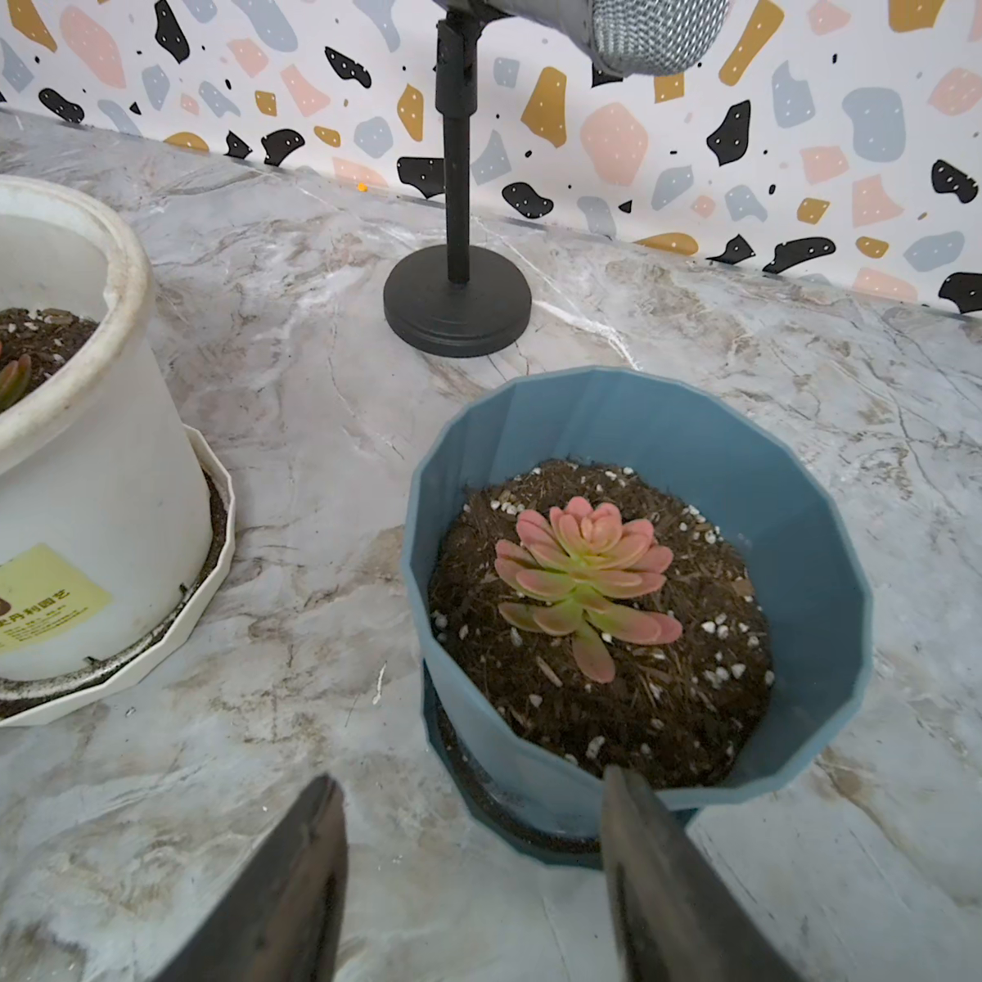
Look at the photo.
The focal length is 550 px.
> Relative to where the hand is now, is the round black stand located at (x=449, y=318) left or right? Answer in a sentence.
The side of the gripper that the round black stand located at (x=449, y=318) is on is the left.
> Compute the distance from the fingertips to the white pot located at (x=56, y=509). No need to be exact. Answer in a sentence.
Distance from the claw tips to the white pot located at (x=56, y=509) is estimated at 0.17 meters.
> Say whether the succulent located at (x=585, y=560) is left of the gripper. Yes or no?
no
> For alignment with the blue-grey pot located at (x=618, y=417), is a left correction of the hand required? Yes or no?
no
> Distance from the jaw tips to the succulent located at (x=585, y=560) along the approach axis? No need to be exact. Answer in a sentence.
Along the gripper's pointing direction, the succulent located at (x=585, y=560) lies ahead of the fingertips by 0.10 meters.
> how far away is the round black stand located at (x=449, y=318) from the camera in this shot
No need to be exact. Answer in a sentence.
In camera coordinates, the round black stand located at (x=449, y=318) has a depth of 0.38 meters.
